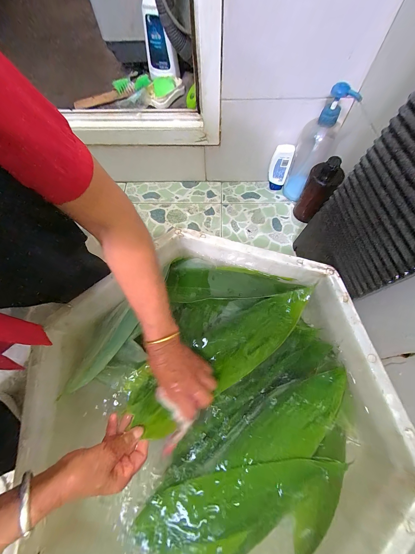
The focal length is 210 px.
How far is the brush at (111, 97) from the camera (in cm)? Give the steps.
Edges: (73, 104), (150, 80)
Real span across the line of sight ≈ 22.4 cm
Span in pixels = √((150 - 73)² + (104 - 80)²) = 81 px
Distance = focal length × real span / span in pixels = 210 × 22.4 / 81 = 58.1 cm
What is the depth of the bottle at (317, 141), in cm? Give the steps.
Edges: (349, 85), (284, 196)
Real span across the line of sight ≈ 30.7 cm
Span in pixels = √((349 - 284)² + (196 - 85)²) = 129 px
Distance = focal length × real span / span in pixels = 210 × 30.7 / 129 = 50.0 cm
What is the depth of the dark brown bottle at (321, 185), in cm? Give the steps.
Edges: (340, 158), (294, 216)
Real span across the line of sight ≈ 18.3 cm
Span in pixels = √((340 - 294)² + (216 - 158)²) = 74 px
Distance = focal length × real span / span in pixels = 210 × 18.3 / 74 = 51.9 cm
